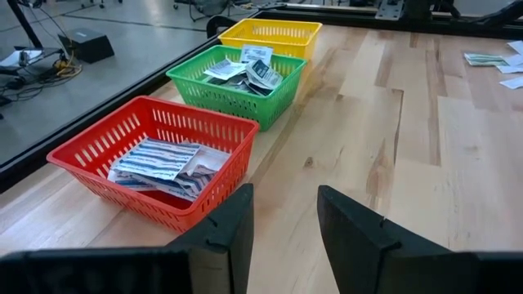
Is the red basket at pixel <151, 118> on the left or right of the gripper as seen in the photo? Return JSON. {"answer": "left"}
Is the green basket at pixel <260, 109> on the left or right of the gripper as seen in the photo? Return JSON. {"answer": "left"}
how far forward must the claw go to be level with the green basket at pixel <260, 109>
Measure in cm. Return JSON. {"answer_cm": 20.8}
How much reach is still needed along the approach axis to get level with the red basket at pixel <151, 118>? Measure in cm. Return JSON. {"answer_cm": 19.6}
